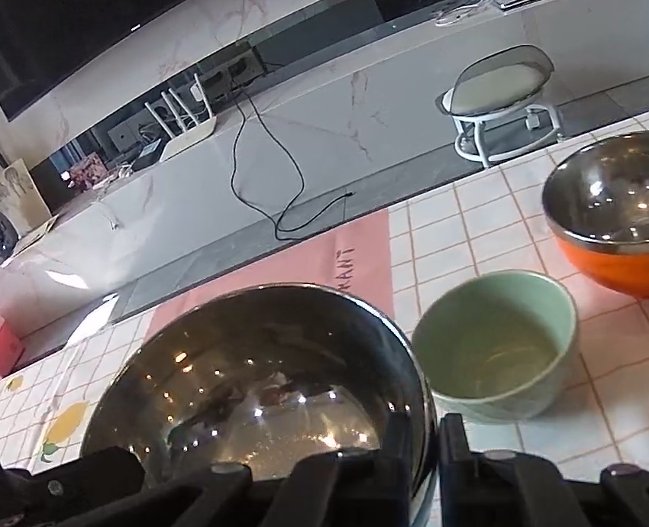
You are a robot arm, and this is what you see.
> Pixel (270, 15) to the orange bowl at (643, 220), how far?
1519 mm
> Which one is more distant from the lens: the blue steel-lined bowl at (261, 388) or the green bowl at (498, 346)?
the green bowl
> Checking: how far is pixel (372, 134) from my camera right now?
1539 mm
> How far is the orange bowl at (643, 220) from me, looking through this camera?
328 mm
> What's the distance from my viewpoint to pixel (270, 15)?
1612 mm
